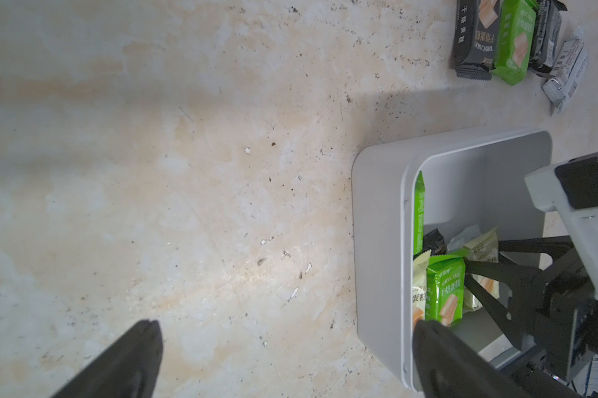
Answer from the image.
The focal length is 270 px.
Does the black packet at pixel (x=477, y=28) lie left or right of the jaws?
right

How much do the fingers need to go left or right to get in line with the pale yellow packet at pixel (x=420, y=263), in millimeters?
125 millimeters right

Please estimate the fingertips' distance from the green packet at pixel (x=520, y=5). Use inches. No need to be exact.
14 inches

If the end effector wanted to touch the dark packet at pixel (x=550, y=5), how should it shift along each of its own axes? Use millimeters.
298 millimeters right, 99 millimeters up, 272 millimeters forward

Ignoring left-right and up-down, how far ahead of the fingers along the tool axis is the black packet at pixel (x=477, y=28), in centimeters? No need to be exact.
21 centimeters

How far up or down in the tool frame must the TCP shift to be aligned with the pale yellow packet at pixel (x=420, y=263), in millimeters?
87 millimeters down

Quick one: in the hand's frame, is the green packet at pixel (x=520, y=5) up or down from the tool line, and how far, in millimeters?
98 millimeters up

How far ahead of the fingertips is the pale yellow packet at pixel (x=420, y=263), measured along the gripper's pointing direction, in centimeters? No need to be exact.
11 centimeters

